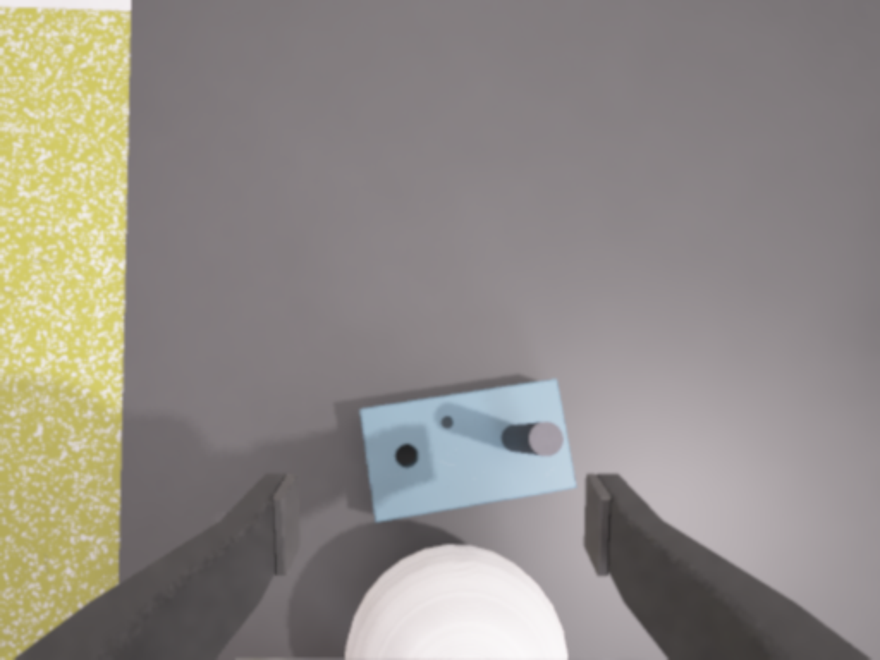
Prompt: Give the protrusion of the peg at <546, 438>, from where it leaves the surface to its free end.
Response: around 5 cm

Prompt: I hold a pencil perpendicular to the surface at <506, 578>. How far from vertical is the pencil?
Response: around 66°

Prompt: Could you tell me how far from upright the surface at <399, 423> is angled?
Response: around 90°

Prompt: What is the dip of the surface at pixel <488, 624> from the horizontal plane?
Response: around 36°

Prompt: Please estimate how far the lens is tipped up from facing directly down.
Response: around 10°

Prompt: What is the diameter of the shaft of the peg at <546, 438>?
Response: around 1 cm

